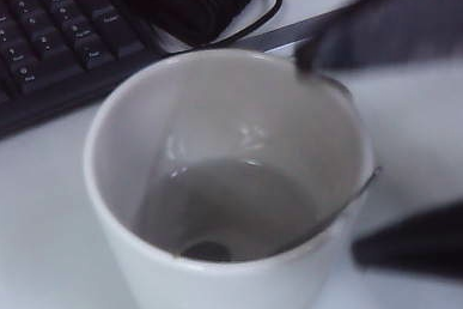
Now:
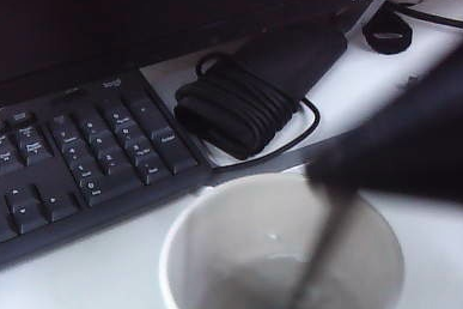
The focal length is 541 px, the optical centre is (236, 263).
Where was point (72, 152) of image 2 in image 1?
[2, 34]
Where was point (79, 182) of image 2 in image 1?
[10, 67]
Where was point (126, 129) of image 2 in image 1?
[63, 8]
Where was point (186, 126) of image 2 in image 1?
[132, 8]
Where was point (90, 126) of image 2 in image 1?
[22, 5]
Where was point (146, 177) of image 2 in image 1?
[87, 62]
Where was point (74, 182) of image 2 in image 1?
[5, 67]
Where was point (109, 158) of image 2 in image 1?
[44, 40]
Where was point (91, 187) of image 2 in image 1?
[24, 73]
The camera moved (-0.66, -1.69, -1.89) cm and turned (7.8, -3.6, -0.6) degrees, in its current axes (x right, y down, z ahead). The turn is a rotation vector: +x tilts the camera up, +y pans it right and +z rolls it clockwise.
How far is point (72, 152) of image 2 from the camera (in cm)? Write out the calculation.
Same point in image 1: (2, 34)
Lens distortion: small
With the camera's turn undone = (2, 34) rotated by (-7.8, 3.6, 0.6) degrees = (53, 119)
Disparity in y = 119 - 152 = -33 px
Pixels from centre = 119 - 263 = -144 px
Depth = (focal length * move down - pixels from centre * move ahead) / disparity = (541 * (-1.69) - (-144) * (-1.89)) / (-33) = (-914.29 - 272.16) / (-33) = -1186.45 / (-33) = 36.0 cm
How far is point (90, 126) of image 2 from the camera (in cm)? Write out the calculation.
Same point in image 1: (22, 5)
Lens distortion: small
With the camera's turn undone = (22, 5) rotated by (-7.8, 3.6, 0.6) degrees = (73, 93)
Disparity in y = 93 - 126 = -33 px
Pixels from centre = 93 - 263 = -170 px
Depth = (focal length * move down - pixels from centre * move ahead) / disparity = (541 * (-1.69) - (-170) * (-1.89)) / (-33) = (-914.29 - 321.3) / (-33) = -1235.59 / (-33) = 37.4 cm
